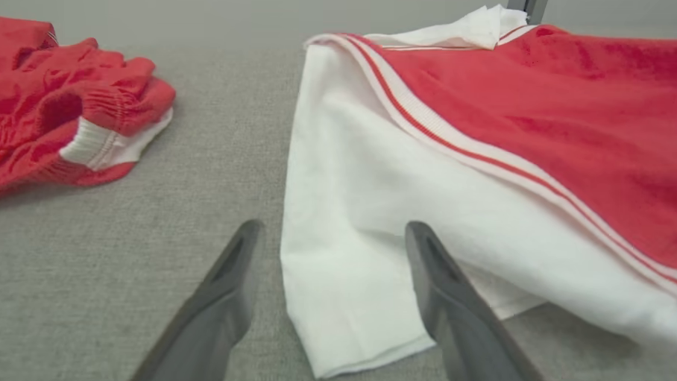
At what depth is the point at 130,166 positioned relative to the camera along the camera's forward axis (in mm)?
189

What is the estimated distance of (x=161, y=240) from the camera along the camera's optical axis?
0.154 meters

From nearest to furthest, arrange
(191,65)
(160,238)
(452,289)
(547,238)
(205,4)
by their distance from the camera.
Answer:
1. (452,289)
2. (547,238)
3. (160,238)
4. (191,65)
5. (205,4)

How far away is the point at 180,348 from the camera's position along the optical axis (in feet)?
0.209

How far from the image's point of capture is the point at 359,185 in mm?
142

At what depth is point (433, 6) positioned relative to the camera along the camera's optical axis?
0.593 metres

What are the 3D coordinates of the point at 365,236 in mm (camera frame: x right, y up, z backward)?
(10, -19, -142)

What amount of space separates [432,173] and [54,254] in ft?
0.524

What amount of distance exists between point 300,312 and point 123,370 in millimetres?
61

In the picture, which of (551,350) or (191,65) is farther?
(191,65)

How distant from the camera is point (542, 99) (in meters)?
0.201

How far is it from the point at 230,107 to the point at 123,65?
113mm

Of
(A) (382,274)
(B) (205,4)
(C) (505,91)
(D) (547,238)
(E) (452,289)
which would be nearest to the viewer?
(E) (452,289)

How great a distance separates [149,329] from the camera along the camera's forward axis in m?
0.126

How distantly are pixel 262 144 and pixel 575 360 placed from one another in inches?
6.48

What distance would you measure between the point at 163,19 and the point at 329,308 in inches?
26.46

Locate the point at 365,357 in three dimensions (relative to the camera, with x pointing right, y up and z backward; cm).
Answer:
(0.8, -5.3, -11.2)

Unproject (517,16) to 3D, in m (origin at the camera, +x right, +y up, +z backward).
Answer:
(0.139, 0.136, -0.286)

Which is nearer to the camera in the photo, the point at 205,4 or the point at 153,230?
the point at 153,230

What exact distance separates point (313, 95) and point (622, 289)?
4.74 inches

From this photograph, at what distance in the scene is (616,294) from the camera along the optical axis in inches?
3.83

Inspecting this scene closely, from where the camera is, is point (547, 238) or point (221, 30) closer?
point (547, 238)

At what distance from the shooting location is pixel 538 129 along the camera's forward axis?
0.170m
